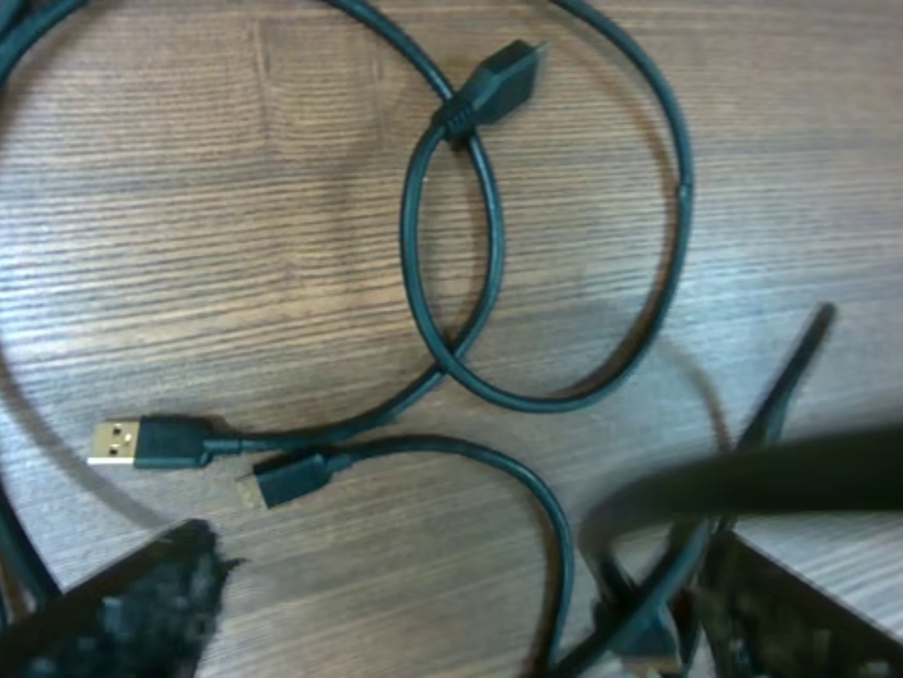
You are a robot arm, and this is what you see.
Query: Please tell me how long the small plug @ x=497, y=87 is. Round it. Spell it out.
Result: Four centimetres
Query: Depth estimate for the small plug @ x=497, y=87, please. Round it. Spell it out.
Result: Nineteen centimetres
